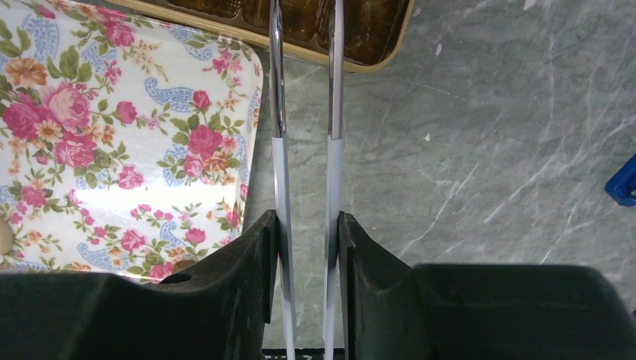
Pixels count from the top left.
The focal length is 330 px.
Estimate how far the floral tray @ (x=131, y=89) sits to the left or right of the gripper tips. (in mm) left by 131
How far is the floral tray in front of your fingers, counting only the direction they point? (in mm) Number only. 113
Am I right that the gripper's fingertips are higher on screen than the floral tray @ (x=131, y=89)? no
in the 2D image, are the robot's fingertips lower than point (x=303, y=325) no
